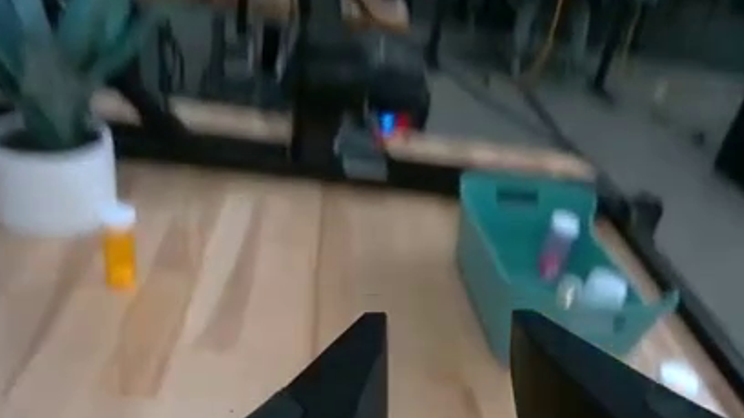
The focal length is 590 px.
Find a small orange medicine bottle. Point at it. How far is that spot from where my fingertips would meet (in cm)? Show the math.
Where the fingertips would meet: pixel (462, 339), depth: about 10.9 cm
Small orange medicine bottle: pixel (119, 216), depth: about 43.7 cm
Ahead = object depth - fingertip depth = 43.7 - 10.9 = 32.8 cm
Right of the fingertips: about -22.2 cm
Down from the fingertips: about -3.5 cm
Straight-line distance = sqrt(ahead^2 + right^2 + down^2) = sqrt(32.8^2 + (-22.2)^2 + (-3.5)^2) = 39.8 cm
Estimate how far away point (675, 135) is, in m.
3.873
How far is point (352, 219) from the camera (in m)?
0.610
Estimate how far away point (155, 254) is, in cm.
50.4
